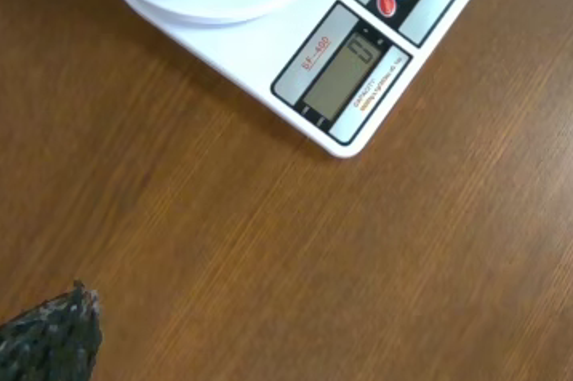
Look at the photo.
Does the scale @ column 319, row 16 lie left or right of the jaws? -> left
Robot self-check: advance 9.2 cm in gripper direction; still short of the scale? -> yes
